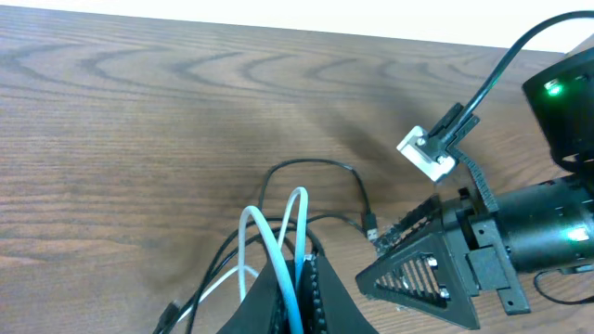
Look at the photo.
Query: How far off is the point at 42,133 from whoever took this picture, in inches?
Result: 13.3 in
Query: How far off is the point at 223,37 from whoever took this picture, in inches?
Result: 18.7 in
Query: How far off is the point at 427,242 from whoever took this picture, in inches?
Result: 7.4 in
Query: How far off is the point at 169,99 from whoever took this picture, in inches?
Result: 15.7 in
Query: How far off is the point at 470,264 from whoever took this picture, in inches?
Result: 7.2 in
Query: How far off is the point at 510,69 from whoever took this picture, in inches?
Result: 25.4 in
